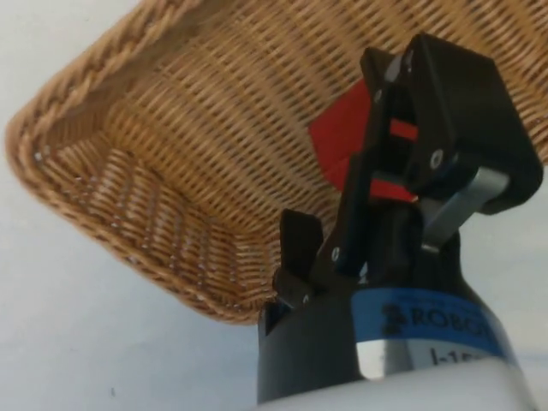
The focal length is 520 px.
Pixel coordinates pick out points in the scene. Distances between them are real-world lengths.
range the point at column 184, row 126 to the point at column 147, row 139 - 2.4 centimetres
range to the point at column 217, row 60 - 28.9 centimetres
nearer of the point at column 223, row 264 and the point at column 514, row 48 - the point at column 514, row 48
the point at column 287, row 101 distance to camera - 30.6 centimetres
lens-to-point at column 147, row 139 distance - 31.5 centimetres
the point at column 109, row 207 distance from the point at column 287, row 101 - 12.0 centimetres
